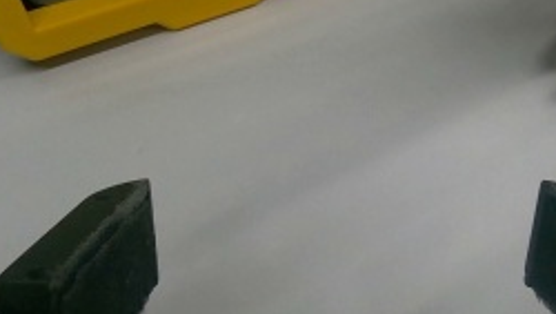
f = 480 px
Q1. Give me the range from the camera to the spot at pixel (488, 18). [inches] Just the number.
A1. 10.5

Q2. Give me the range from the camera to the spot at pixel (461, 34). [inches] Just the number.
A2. 10.1

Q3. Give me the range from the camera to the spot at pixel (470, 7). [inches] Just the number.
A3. 10.7

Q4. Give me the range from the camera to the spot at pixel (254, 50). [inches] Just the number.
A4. 9.8

